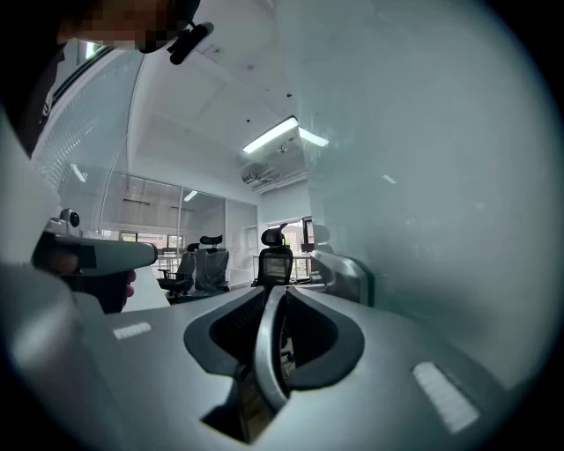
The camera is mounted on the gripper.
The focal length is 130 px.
Input: Range to the point at (249, 107) (m)? Number only.
Output: 2.20
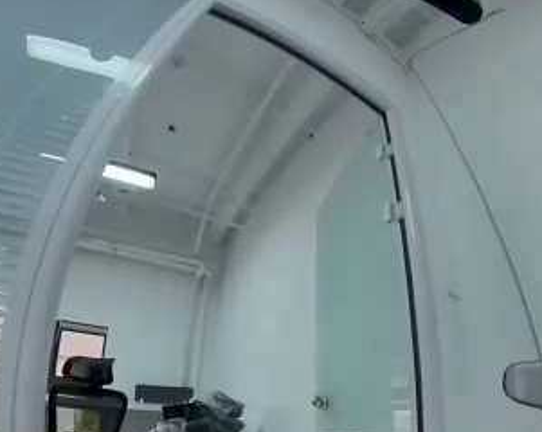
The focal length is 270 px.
Input: Range to the pale pane at (364, 323) (m)? Number only.
Output: 1.05
